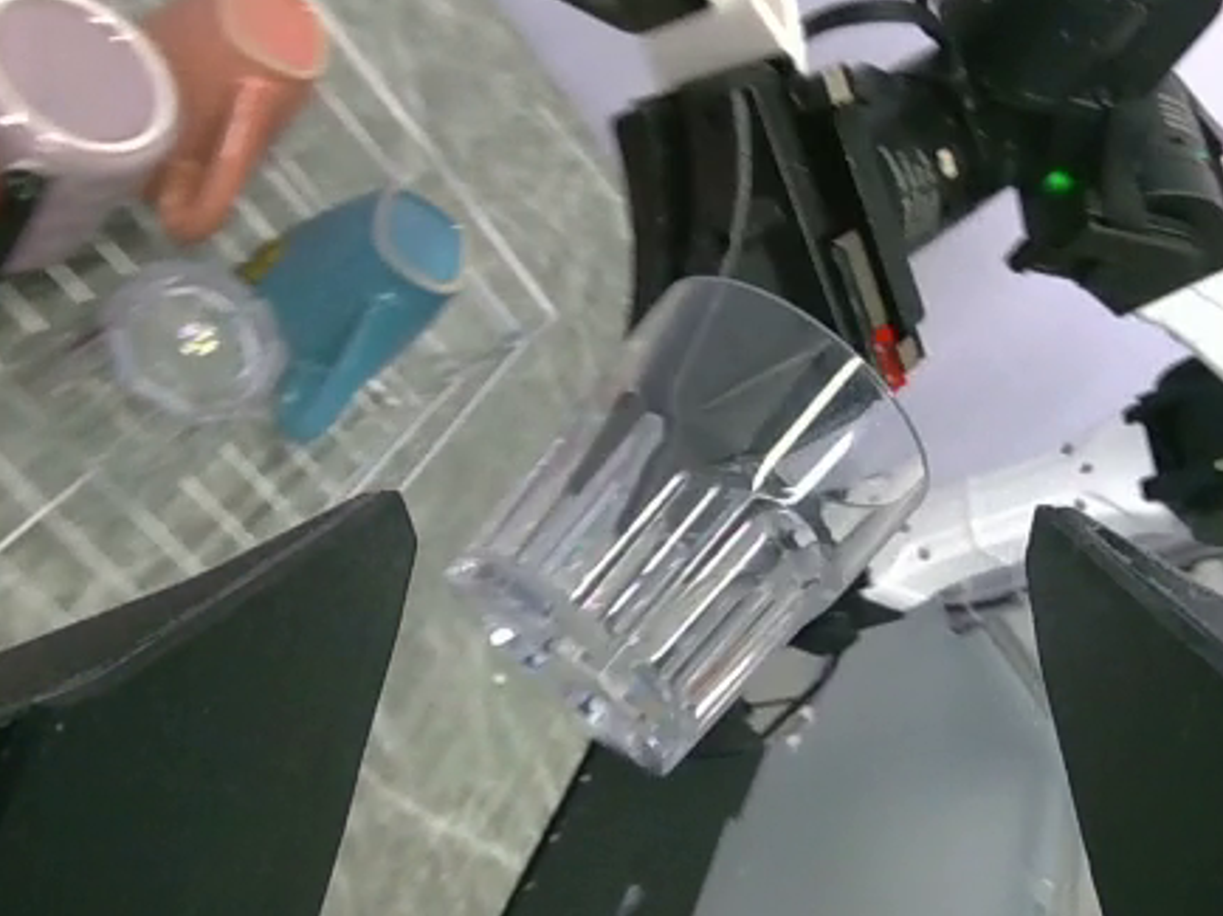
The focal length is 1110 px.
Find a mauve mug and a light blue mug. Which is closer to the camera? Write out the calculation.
Mauve mug: at (52, 88), depth ≈ 40.3 cm
Light blue mug: at (364, 271), depth ≈ 48.3 cm
Comparison: 40.3 < 48.3
Answer: mauve mug
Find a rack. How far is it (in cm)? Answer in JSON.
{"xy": [9, 528], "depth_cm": 46.0}
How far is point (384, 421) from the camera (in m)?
0.633
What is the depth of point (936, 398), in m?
1.000
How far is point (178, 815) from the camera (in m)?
0.091
